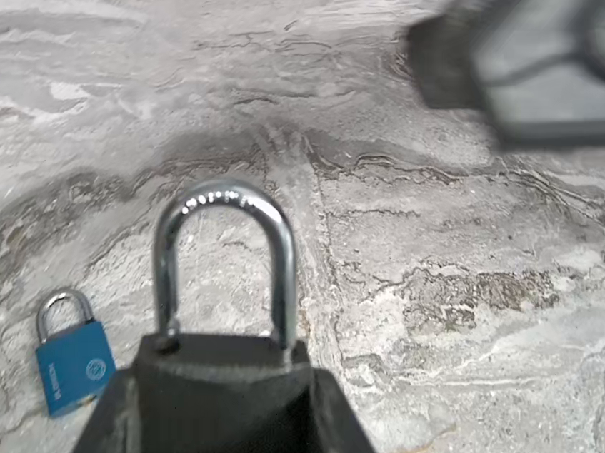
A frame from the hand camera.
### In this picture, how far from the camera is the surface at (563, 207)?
42.5 cm

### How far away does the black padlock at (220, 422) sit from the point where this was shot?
9.0 cm

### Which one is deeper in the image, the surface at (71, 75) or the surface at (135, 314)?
the surface at (71, 75)

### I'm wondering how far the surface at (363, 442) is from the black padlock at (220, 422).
2.5 cm

